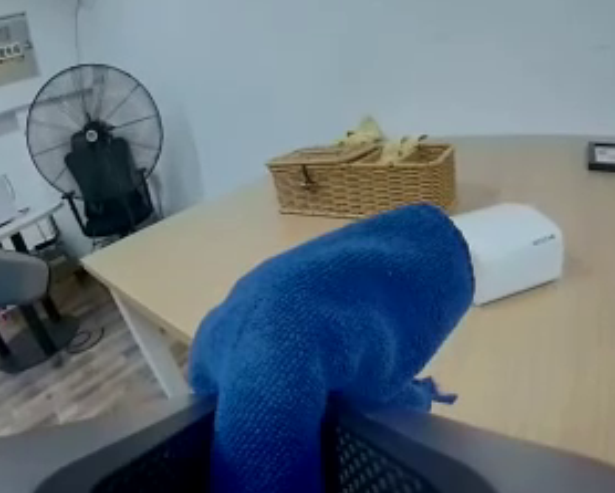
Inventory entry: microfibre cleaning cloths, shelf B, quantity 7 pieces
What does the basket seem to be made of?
Woven wicker

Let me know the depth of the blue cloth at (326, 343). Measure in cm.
9.5 cm

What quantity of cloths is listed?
7 pieces

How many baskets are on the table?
One

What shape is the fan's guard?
Round

